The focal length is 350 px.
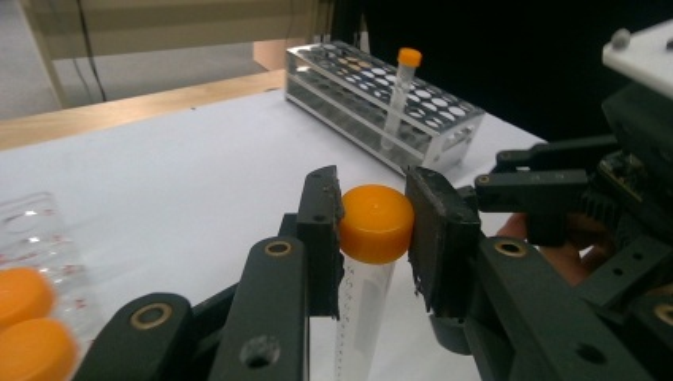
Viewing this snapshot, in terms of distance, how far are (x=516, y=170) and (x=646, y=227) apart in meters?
0.062

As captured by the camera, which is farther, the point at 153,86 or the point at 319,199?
the point at 153,86

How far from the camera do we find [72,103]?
1.362 m

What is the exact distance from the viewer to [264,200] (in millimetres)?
335

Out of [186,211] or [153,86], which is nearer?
[186,211]

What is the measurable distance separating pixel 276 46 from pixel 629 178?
2165mm

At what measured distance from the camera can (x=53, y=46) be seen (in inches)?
47.43

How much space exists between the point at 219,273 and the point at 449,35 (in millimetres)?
1149

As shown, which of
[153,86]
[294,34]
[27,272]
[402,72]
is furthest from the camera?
[153,86]

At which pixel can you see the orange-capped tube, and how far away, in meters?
[375,227], 0.095 meters

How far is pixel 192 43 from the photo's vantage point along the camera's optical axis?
57.57 inches

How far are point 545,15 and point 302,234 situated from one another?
1062 mm

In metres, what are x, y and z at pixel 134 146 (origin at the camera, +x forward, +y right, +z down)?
(0.368, -0.217, -0.047)

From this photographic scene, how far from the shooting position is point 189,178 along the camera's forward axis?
34.4 cm

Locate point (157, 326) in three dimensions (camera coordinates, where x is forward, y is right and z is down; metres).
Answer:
(0.055, -0.029, 0.022)

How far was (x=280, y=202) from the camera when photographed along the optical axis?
0.337 m

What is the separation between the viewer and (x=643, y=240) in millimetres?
126

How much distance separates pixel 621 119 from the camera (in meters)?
0.142
